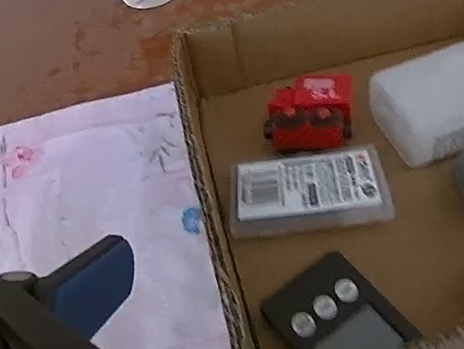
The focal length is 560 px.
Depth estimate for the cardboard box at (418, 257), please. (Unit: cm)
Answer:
28.6
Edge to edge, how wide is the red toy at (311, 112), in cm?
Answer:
5.0
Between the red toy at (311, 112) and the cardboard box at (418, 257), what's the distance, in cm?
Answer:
10.8
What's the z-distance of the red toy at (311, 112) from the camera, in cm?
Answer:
33.5
